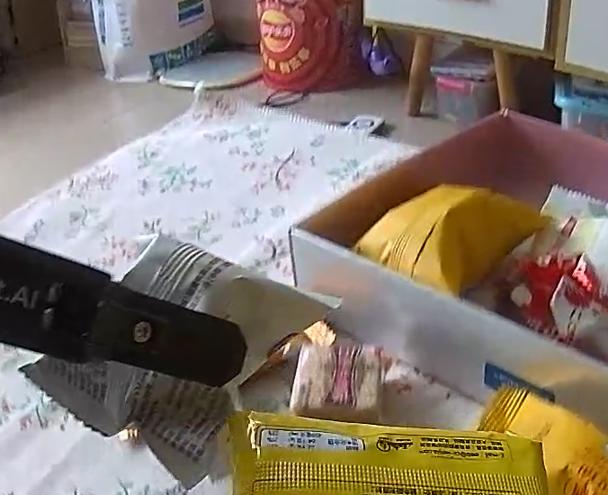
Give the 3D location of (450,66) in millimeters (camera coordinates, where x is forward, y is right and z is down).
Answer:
(1219, 265, -350)

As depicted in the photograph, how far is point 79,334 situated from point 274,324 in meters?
0.077

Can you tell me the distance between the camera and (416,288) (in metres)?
0.256

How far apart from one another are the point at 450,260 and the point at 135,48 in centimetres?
154.7

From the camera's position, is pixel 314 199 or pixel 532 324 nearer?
pixel 532 324

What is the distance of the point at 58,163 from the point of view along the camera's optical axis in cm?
134.8

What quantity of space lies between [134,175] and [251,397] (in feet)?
0.825

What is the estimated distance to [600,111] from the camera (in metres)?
1.043

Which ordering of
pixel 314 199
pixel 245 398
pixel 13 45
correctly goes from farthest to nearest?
1. pixel 13 45
2. pixel 314 199
3. pixel 245 398

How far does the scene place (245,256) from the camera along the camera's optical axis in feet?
1.213

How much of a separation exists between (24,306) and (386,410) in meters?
0.181

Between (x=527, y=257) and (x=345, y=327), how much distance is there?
96mm

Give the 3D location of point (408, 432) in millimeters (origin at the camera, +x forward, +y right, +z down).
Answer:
(129, 21, 37)

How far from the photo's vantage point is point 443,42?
4.022ft

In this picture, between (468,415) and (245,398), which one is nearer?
(468,415)

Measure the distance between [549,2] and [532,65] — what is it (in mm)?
167

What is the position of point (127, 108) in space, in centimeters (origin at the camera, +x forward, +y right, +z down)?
(155.3, -42.7, -34.2)

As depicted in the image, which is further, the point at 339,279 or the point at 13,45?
the point at 13,45

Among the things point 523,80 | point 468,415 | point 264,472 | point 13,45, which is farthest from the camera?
point 13,45

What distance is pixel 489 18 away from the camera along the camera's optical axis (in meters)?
1.053

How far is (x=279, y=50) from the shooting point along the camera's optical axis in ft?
4.726

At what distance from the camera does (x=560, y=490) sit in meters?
0.174

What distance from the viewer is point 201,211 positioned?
42.2 cm
